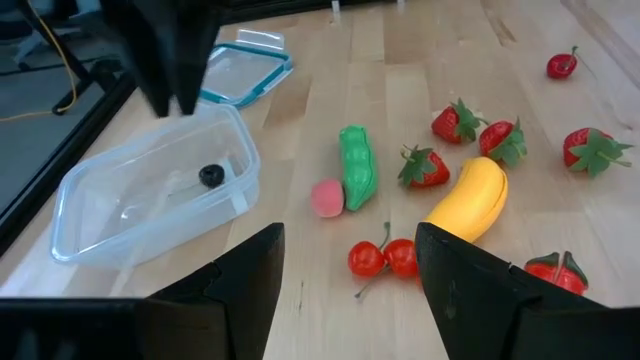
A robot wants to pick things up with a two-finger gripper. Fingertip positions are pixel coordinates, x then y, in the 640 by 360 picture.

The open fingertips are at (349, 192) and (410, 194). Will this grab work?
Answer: No

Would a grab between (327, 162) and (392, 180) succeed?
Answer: Yes

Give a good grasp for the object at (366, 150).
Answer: [[329, 171], [392, 184]]

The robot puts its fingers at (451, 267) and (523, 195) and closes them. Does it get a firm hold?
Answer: No

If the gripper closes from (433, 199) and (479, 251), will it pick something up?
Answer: Yes

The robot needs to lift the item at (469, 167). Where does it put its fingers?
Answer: [[420, 229], [511, 188]]

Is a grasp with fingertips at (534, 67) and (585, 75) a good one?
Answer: Yes

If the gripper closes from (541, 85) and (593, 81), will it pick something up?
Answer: No

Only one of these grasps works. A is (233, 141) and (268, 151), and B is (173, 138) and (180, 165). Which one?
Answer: B

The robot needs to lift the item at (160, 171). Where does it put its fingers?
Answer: [[239, 162], [266, 149]]

